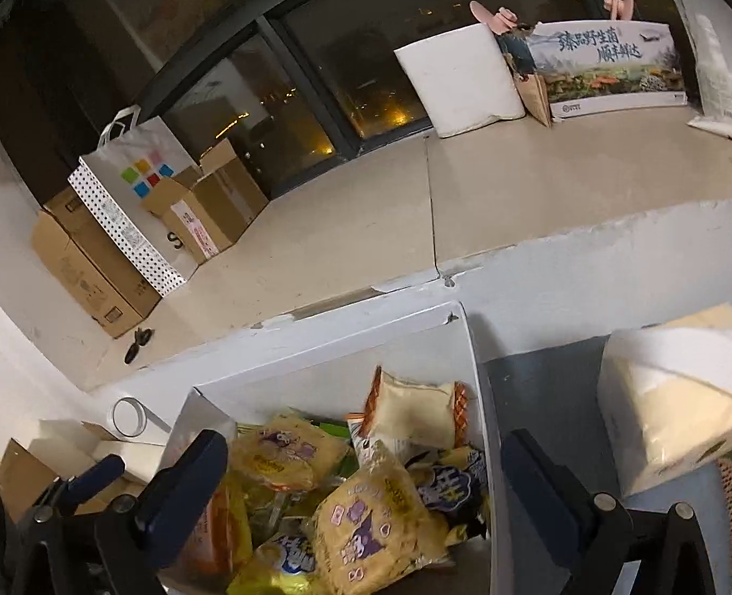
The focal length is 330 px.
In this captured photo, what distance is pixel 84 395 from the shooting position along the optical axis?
0.610 m

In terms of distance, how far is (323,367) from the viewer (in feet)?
0.874

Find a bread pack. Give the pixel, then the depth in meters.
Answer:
[410, 407], 0.252 meters

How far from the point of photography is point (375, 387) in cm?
26.6

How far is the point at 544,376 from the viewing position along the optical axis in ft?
0.857

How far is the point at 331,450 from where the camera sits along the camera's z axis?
0.251m

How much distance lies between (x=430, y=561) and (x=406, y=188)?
0.391m

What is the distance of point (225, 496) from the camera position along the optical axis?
0.669 ft

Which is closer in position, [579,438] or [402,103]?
[579,438]

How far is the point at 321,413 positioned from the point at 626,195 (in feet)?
1.127

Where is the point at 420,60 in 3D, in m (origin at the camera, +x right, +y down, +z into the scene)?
(0.087, -0.385, 0.425)

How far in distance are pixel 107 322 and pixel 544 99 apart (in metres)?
1.041

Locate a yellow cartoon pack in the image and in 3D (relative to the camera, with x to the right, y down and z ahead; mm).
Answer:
(372, 530), at (4, 119, 138)

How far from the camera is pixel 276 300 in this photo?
1.102 feet

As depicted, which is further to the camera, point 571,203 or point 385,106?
point 385,106

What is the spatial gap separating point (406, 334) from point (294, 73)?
2.180 ft

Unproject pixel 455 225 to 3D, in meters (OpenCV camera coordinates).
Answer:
(0.079, -0.065, 0.280)

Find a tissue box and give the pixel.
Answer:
(688, 396)

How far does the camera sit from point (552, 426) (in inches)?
8.83
